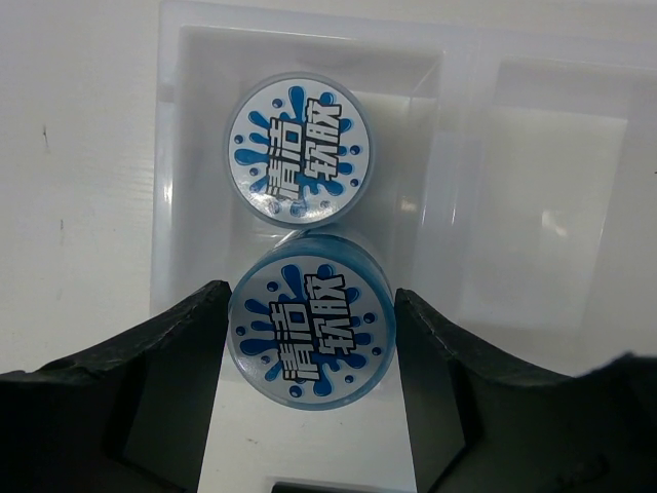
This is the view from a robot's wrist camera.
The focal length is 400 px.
Comparing how far pixel x=447, y=270 and the blue-white patterned disc at pixel x=311, y=320 are from the camera, the nearer is the blue-white patterned disc at pixel x=311, y=320.
The real-world distance between the blue-white patterned disc at pixel x=311, y=320 and pixel x=46, y=349 is approximately 22 centimeters.
The range from the camera to pixel x=370, y=417 is 26 centimeters.
